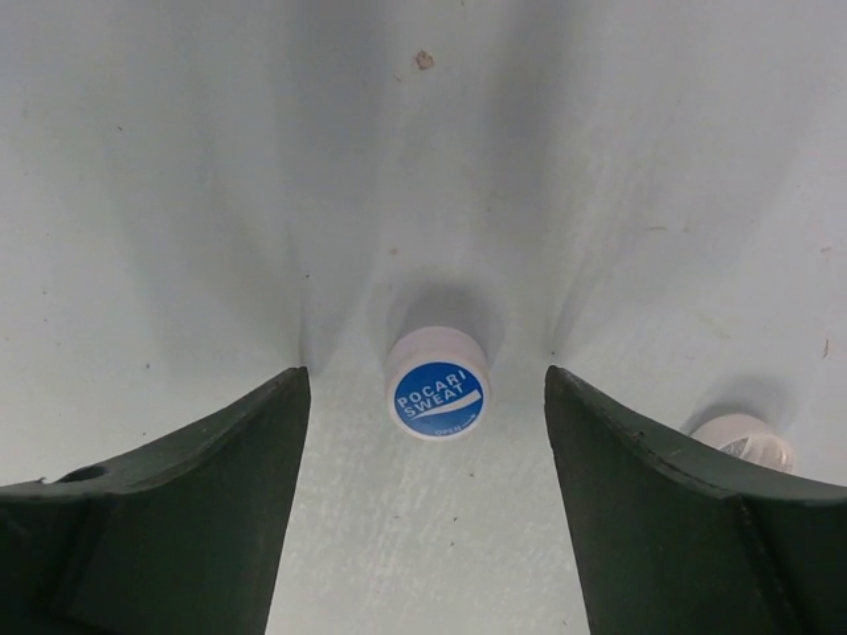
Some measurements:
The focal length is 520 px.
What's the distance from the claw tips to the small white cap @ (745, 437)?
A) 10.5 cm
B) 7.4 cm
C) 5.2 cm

A

